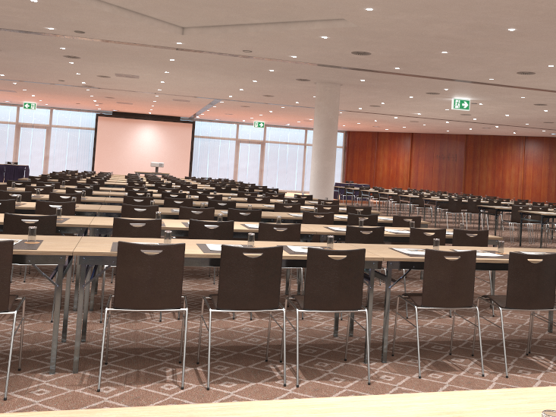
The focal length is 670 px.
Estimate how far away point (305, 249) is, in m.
5.502
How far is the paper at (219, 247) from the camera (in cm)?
529.3
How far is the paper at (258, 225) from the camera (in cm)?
740.2
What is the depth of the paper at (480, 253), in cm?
602.1
